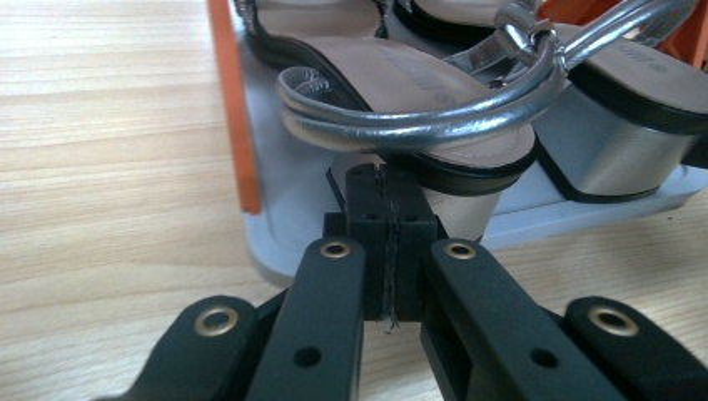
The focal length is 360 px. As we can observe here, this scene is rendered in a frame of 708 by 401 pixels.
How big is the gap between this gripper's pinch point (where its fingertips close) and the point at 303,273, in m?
0.045

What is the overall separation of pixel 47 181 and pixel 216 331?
0.451 feet

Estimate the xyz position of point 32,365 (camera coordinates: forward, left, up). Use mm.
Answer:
(108, 96, -49)

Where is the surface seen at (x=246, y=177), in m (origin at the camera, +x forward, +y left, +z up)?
(0.132, 0.039, 0.008)

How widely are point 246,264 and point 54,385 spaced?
64mm

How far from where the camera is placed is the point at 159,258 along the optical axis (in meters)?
0.134

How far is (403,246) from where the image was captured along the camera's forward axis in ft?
0.270

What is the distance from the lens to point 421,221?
0.081m

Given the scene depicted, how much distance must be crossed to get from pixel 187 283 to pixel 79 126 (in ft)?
0.321

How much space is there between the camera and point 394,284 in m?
0.085

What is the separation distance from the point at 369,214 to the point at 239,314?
1.46 inches

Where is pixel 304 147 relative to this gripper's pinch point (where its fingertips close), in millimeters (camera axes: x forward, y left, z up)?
(58, 27, 19)

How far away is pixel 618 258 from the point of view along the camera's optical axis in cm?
16.6

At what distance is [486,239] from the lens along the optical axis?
5.88 inches

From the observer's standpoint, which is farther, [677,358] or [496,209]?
[496,209]

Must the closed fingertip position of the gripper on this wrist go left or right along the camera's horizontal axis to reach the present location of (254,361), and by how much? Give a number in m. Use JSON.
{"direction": "left", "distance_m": 0.021}

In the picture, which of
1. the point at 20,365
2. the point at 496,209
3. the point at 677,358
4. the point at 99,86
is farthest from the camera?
the point at 99,86

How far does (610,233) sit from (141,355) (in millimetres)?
203

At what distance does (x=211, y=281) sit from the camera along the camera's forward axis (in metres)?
0.131

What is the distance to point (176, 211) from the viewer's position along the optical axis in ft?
0.479

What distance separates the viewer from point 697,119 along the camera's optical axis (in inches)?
5.11

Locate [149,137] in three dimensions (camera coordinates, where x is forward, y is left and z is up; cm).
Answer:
(16.6, 9.4, 2.9)

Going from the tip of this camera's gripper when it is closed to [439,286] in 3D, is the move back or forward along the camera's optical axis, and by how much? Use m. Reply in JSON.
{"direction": "back", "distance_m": 0.037}

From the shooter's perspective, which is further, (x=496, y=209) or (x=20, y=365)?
(x=496, y=209)

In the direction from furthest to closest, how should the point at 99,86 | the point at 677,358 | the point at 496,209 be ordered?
the point at 99,86 → the point at 496,209 → the point at 677,358

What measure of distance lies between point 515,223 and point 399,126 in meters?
0.097

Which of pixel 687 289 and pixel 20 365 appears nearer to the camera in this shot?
pixel 20 365
